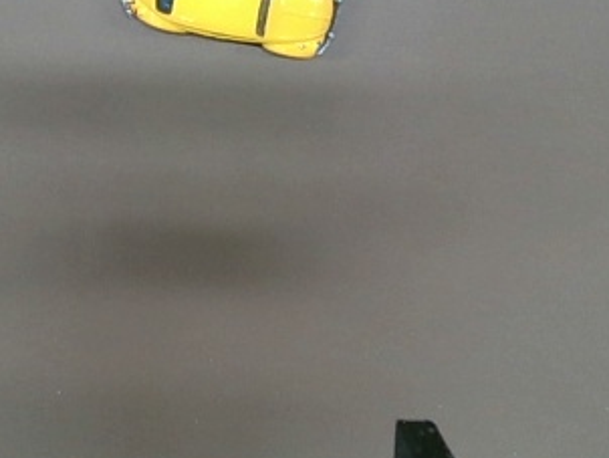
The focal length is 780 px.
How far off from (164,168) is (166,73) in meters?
0.053

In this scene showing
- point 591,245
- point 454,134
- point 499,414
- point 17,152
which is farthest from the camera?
point 499,414

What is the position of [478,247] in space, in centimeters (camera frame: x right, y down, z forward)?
(9.9, 0.9, 46.6)

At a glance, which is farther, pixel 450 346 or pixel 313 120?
pixel 450 346

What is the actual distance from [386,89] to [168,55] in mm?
119

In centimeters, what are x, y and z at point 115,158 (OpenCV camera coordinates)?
(-10.4, -3.9, 42.1)

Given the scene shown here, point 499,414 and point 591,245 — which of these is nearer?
point 591,245

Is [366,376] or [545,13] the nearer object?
[545,13]

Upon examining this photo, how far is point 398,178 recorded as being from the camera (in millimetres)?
445

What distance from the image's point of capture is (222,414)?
0.486 metres

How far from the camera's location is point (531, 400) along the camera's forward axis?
50.8 cm

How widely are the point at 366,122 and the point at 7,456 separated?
0.298m

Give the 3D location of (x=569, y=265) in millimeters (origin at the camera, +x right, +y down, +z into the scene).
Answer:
(152, 20, 477)

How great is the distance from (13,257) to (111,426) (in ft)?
0.403

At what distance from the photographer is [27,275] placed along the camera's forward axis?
0.438m

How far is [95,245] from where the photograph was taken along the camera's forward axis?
43.7 centimetres

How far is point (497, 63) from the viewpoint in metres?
0.429

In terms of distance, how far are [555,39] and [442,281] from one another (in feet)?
0.490

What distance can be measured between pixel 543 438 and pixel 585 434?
0.086ft

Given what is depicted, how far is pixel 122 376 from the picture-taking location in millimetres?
469

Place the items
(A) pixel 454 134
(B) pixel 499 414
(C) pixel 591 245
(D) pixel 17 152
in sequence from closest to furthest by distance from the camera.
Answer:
(D) pixel 17 152 → (A) pixel 454 134 → (C) pixel 591 245 → (B) pixel 499 414

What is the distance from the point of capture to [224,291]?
1.499 ft

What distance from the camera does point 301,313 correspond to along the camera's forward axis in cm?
46.8
